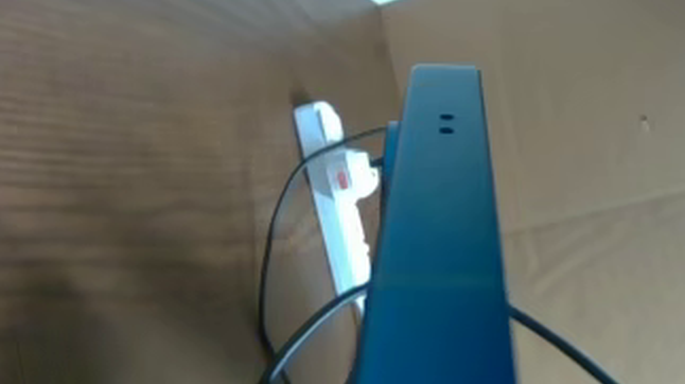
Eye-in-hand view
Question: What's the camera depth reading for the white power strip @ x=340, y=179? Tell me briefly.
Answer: From the viewpoint of this photo, the white power strip @ x=340, y=179 is 679 mm away.

